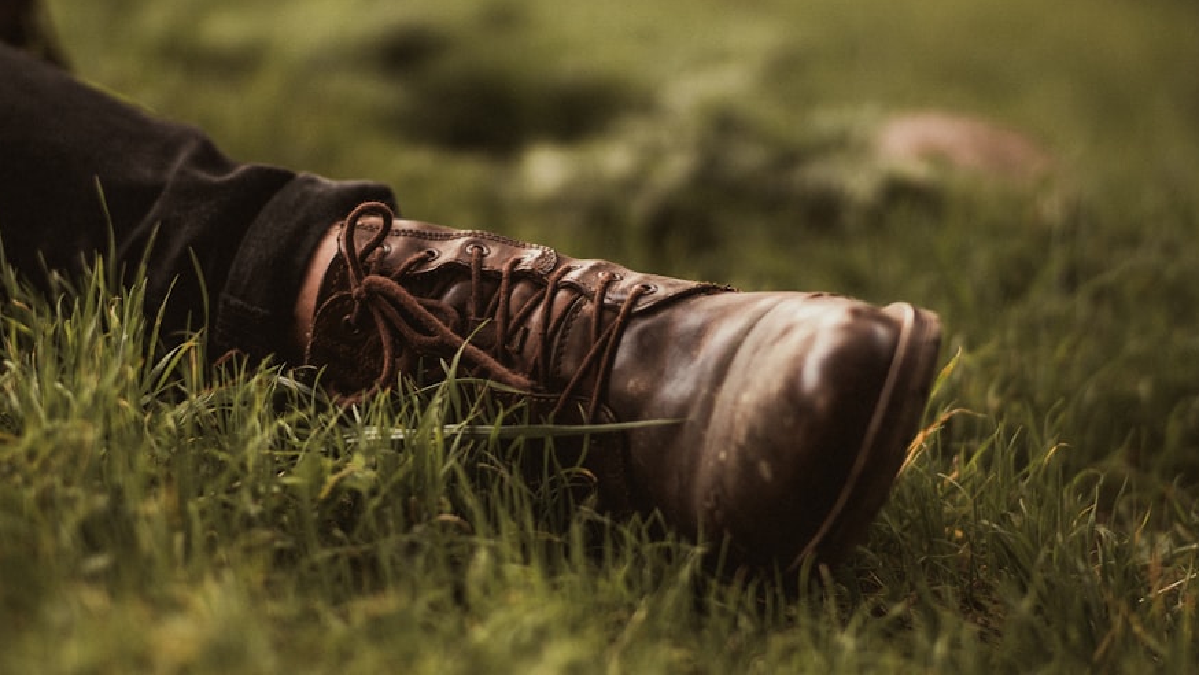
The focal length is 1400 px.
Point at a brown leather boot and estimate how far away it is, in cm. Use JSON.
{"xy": [650, 356], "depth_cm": 60.2}
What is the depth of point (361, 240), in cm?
65.8
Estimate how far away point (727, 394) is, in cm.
56.5
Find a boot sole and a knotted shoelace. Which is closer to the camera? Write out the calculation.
Boot sole: pixel (882, 435), depth ≈ 53.3 cm
Knotted shoelace: pixel (482, 308), depth ≈ 64.4 cm
Depths: 53.3 < 64.4
Answer: boot sole
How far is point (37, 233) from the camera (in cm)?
67.2
